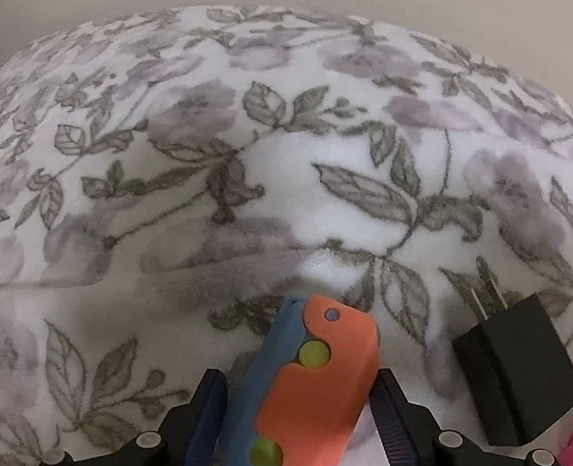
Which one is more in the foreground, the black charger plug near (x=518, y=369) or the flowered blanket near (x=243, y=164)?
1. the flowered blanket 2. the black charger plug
2
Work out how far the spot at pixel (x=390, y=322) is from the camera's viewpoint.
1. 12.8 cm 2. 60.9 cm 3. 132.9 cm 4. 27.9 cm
1
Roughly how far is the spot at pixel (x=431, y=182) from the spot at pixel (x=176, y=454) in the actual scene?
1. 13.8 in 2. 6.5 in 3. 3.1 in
2
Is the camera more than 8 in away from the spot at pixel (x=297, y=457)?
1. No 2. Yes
1
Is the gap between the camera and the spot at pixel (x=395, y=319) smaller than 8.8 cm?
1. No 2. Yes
1
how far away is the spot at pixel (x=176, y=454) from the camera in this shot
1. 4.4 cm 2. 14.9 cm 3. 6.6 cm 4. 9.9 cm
3
